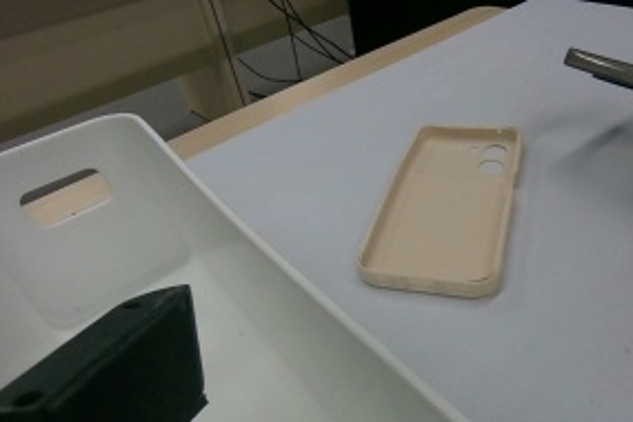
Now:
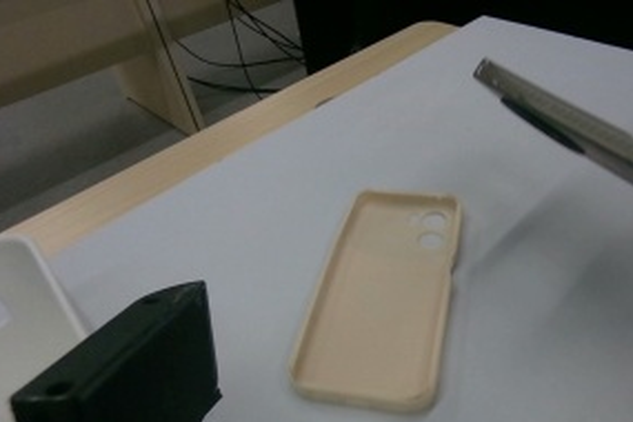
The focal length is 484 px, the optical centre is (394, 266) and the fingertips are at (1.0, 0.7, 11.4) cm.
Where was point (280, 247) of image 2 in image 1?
[345, 174]
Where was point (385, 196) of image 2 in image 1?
[446, 131]
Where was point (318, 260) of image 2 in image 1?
[382, 182]
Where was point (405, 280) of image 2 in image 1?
[467, 196]
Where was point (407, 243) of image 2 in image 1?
[468, 168]
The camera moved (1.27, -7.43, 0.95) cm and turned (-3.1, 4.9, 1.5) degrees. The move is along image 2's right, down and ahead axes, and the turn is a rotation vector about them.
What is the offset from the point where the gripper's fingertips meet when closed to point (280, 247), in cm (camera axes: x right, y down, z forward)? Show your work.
Match in image 1: (345, 174)
Lens distortion: small
Corrected for the turn = (345, 174) rotated by (3.1, -4.9, -1.5) degrees = (299, 147)
Parallax in y = 147 - 247 = -100 px
Pixels from centre = 147 - 266 = -119 px
Depth = (focal length × move down - pixels from centre × move ahead) / parallax = (484 × (-7.43) - (-119) × 0.95) / (-100) = (-3596.12 - (-113.05)) / (-100) = -3483.07 / (-100) = 34.8 cm
Right of the camera = (x - centre x) × depth / focal length = (280 - 394) × 34.8 / 484 = -8.2 cm
Down from the camera = (y - centre y) × depth / focal length = (247 - 266) × 34.8 / 484 = -1.4 cm
Offset = (right, down, depth) - fingertips = (-8.2, -1.4, 34.8) - (1.0, 0.7, 11.4) = (-9.2, -2.1, 23.4) cm
Would the fingertips close on that exact spot? no
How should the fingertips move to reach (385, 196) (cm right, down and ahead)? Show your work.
Match in image 1: (446, 131)
Lens distortion: small
Corrected for the turn = (446, 131) rotated by (3.1, -4.9, -1.5) degrees = (401, 102)
Parallax in y = 102 - 196 = -94 px
Pixels from centre = 102 - 266 = -164 px
Depth = (focal length × move down - pixels from centre × move ahead) / parallax = (484 × (-7.43) - (-164) × 0.95) / (-94) = (-3596.12 - (-155.8)) / (-94) = -3440.32 / (-94) = 36.6 cm
Right of the camera = (x - centre x) × depth / focal length = (385 - 394) × 36.6 / 484 = -0.7 cm
Down from the camera = (y - centre y) × depth / focal length = (196 - 266) × 36.6 / 484 = -5.3 cm
Offset = (right, down, depth) - fingertips = (-0.7, -5.3, 36.6) - (1.0, 0.7, 11.4) = (-1.7, -6.0, 25.2) cm
Would the fingertips close on that exact spot? no
